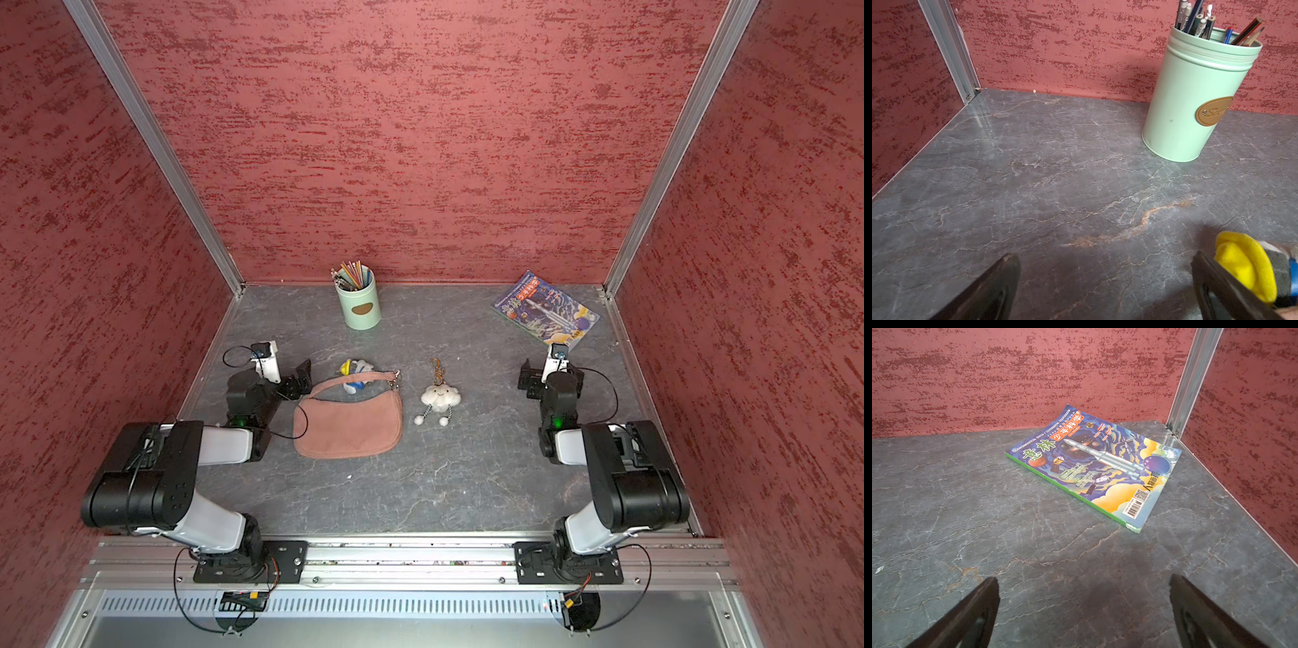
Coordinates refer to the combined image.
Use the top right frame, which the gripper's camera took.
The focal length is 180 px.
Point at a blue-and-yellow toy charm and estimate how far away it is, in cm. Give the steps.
Location: (1265, 274)
Edges: (1273, 304), (1282, 244)
Size in the image = √((1282 − 1273)² + (304 − 244)²) = 61 px
Physical size ≈ 4.7 cm
Distance = focal length × physical size ÷ size in the image = 180 × 4.7 ÷ 61 = 13.9 cm
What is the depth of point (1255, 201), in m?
0.25
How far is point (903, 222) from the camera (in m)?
0.19
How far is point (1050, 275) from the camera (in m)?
0.17
